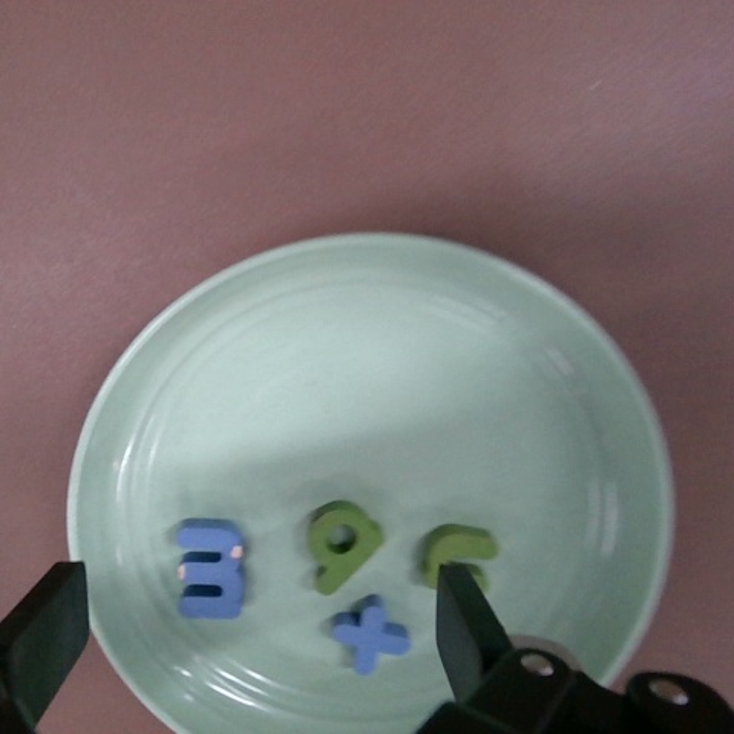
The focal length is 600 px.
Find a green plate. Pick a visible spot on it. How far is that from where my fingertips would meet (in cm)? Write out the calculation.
Where the fingertips would meet: at (261, 597), depth ≈ 16.4 cm
Green plate: at (417, 351), depth ≈ 20.8 cm
Ahead = object depth − fingertip depth = 20.8 − 16.4 = 4.4 cm
Right of the fingertips ≈ 5.2 cm
Down from the fingertips ≈ -7.0 cm
Total distance = √(ahead² + right² + down²) = √(4.4² + 5.2² + (-7.0)²) = 9.8 cm
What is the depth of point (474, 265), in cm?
18.0
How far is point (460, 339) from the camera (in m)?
0.206
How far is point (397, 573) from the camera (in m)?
0.223
